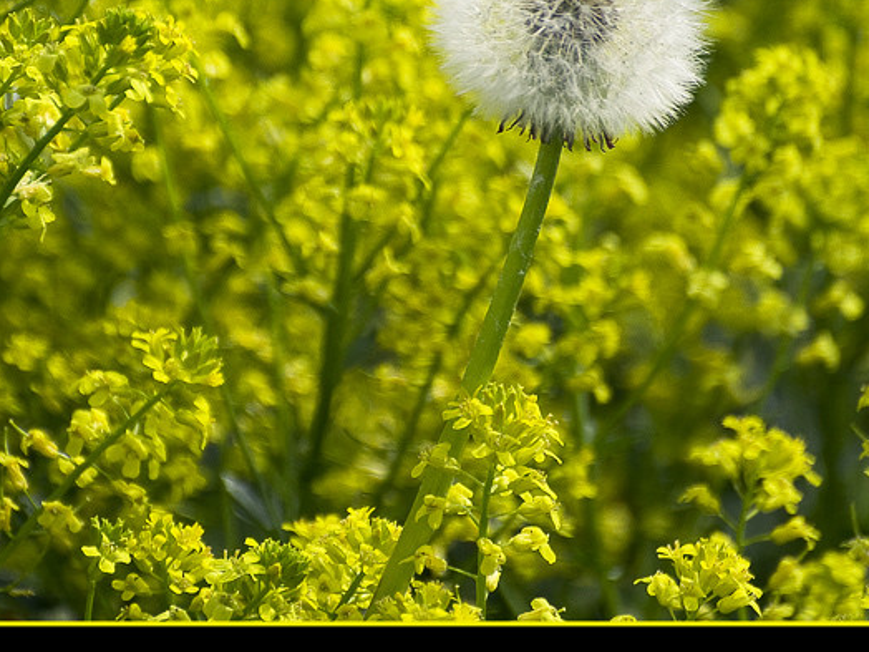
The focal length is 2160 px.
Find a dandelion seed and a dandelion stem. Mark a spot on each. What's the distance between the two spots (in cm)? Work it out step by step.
Dandelion seed: at (571, 19), depth ≈ 35.3 cm
Dandelion stem: at (475, 367), depth ≈ 34.7 cm
Offset across the image ≈ 5.8 cm
Depth offset = 35.3 - 34.7 = 0.6 cm
Distance = √(offset across the image² + depth offset²) = √(5.8² + 0.6²) = 5.8 cm
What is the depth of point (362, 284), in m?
0.44
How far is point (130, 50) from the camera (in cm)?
33.7
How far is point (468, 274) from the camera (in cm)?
43.5
